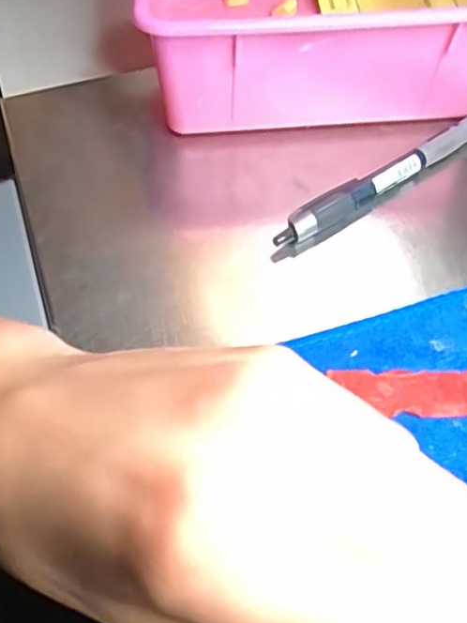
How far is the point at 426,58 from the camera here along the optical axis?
0.943ft

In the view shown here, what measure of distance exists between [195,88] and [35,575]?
0.219m

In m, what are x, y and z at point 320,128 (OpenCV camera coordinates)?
(0.044, -0.093, 0.319)

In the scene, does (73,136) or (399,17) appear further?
(73,136)

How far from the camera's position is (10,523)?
136 mm

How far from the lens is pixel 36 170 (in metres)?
0.307

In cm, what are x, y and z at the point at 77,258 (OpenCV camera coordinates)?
(-6.9, -2.3, 27.1)

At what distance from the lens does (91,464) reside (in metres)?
0.122

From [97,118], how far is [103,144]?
0.075 ft

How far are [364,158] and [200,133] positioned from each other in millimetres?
82

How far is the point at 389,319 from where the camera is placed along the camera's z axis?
25.5 centimetres

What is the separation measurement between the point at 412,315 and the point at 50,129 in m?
0.206

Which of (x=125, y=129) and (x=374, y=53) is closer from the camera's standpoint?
(x=374, y=53)

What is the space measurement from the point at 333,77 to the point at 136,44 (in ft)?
0.440

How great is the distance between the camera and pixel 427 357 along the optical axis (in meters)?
0.246

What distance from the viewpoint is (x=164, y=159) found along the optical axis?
0.308 metres

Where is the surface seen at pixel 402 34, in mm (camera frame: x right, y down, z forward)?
(73, -120, 272)

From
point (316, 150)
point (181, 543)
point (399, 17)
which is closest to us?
point (181, 543)

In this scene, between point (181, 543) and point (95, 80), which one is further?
point (95, 80)

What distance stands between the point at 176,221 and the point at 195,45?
0.246 ft

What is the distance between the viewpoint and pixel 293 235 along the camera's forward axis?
0.273 meters

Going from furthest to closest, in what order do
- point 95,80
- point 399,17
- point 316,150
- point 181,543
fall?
1. point 95,80
2. point 316,150
3. point 399,17
4. point 181,543

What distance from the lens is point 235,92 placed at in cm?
29.2
